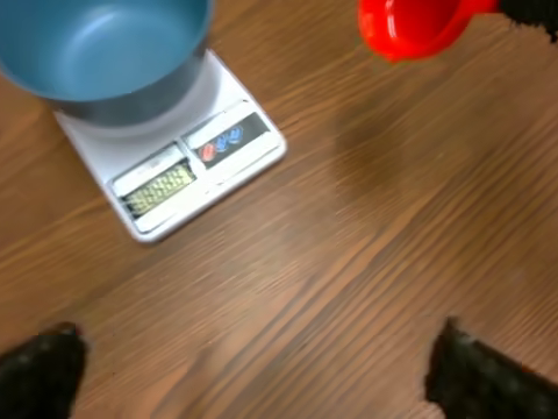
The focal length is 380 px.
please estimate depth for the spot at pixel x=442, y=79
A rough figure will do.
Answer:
~38 cm
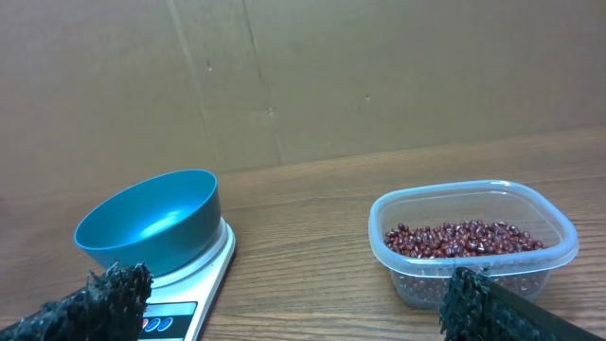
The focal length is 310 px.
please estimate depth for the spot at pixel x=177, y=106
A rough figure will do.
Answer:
~64 cm
